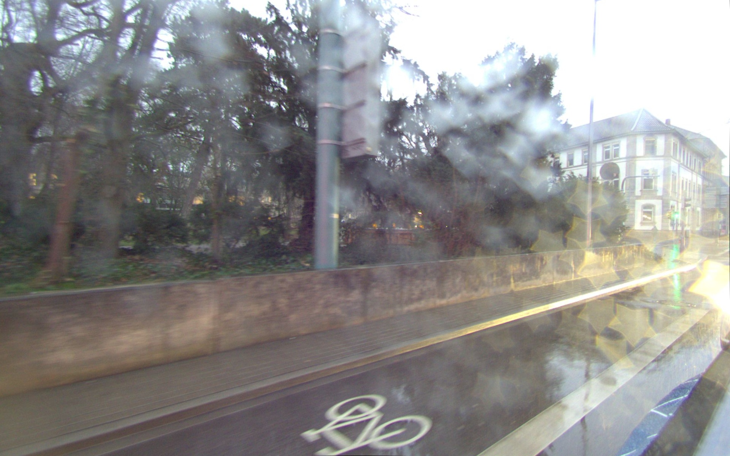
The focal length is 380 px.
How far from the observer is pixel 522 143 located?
442 inches

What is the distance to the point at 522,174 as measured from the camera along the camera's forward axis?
11028 millimetres

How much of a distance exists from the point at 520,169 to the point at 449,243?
377 cm

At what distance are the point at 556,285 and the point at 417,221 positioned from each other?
12.6 feet

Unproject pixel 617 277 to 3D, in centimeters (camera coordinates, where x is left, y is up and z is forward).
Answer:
(-738, -147, 1082)

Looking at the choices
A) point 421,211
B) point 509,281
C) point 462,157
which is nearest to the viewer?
point 509,281

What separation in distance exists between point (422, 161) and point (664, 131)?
47.1 m

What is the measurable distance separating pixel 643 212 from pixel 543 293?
45.6 metres

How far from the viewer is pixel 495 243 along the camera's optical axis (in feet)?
35.6

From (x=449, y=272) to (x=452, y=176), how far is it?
4.27m

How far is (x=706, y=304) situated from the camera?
25.0ft

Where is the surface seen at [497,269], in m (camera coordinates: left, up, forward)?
(-2.81, -0.90, 7.74)

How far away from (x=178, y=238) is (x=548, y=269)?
12.1 m

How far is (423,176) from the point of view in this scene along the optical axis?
33.1 ft

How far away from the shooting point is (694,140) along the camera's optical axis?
4797 centimetres

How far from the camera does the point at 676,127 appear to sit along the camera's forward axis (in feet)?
139

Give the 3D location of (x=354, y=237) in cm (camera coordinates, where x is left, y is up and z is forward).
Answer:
(25, -57, 1593)

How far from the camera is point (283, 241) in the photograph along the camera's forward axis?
11.4 metres

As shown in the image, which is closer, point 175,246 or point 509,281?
point 509,281

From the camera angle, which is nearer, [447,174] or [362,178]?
[447,174]

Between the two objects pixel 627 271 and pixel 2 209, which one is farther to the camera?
pixel 627 271

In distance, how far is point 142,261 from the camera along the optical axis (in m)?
10.3

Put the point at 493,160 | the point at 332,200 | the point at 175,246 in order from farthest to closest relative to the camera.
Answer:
the point at 175,246, the point at 493,160, the point at 332,200
